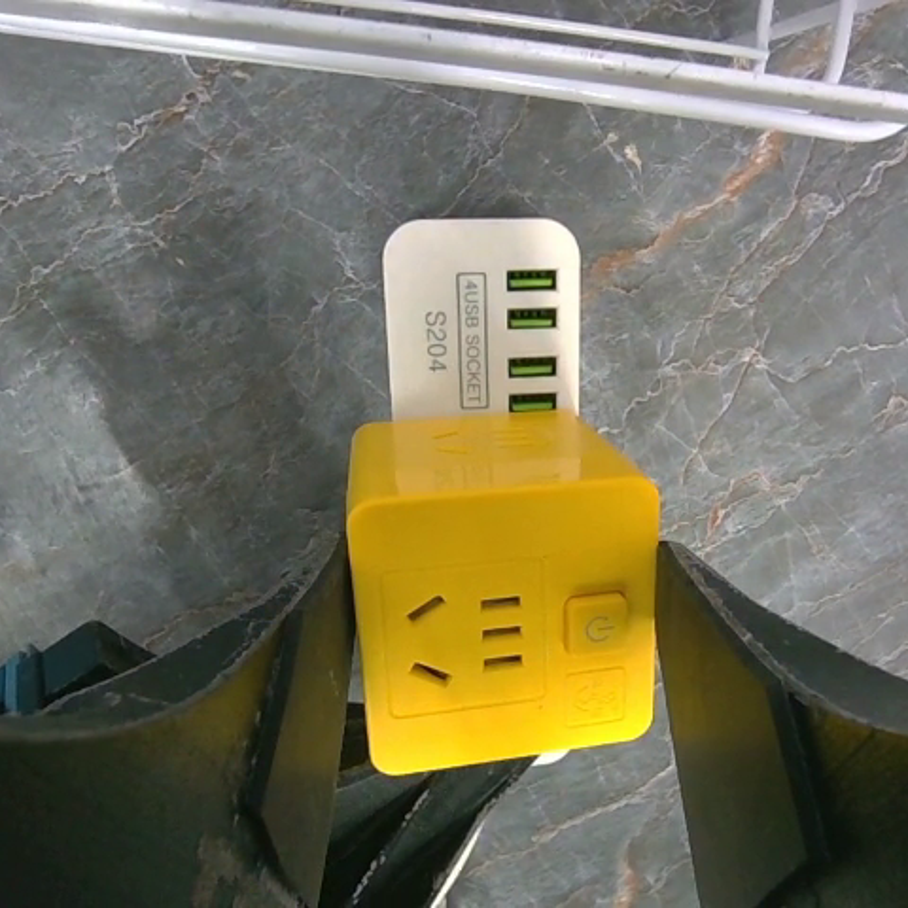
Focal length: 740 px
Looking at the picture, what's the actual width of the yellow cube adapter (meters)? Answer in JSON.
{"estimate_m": 0.056}
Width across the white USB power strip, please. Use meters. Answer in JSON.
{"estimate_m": 0.048}
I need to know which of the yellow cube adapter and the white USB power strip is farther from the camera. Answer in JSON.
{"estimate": "white USB power strip"}
